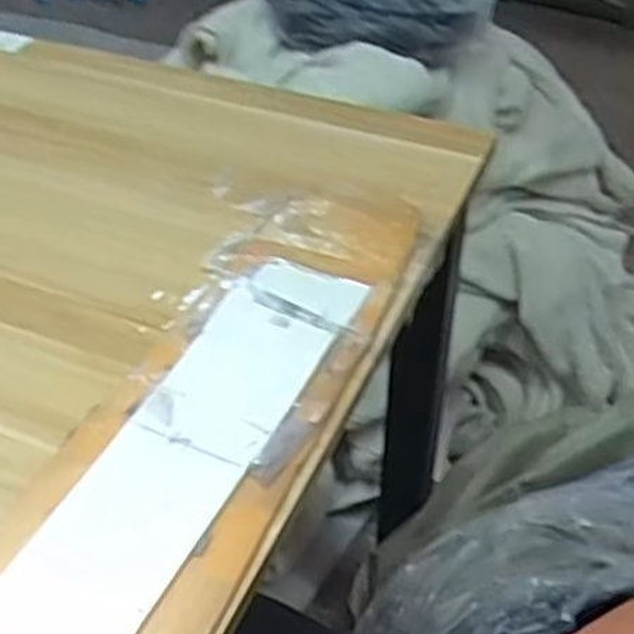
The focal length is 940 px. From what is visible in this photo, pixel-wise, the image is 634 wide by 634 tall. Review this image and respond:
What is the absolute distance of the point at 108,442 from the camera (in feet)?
1.699

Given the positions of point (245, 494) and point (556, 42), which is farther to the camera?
point (556, 42)

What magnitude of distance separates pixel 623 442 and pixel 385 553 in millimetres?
276

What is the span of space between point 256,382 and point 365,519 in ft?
2.544

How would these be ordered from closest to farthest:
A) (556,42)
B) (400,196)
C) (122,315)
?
(122,315) < (400,196) < (556,42)

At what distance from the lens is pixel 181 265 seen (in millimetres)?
641

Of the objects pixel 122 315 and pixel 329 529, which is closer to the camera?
pixel 122 315

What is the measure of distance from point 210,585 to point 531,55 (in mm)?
967

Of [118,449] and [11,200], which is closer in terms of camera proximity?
[118,449]

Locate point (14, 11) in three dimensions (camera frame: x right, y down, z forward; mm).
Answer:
(-745, -751, 2306)

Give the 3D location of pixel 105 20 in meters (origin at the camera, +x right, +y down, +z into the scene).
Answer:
(-0.477, -0.670, 2.117)

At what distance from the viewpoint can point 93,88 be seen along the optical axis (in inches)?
31.42

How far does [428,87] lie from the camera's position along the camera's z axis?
105.7cm

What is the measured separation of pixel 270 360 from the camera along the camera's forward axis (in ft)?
1.823

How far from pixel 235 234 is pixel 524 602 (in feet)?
1.388

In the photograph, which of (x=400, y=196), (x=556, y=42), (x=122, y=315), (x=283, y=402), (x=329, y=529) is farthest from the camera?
(x=556, y=42)

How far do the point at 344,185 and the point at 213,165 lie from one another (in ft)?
0.343

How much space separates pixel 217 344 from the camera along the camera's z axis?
564mm

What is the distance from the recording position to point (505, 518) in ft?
2.960

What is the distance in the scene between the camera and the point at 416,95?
107.6cm

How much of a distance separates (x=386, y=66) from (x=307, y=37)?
0.110 m

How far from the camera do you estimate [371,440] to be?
3.965 ft

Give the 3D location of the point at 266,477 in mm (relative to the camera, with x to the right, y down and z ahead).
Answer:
(-27, 86, 497)
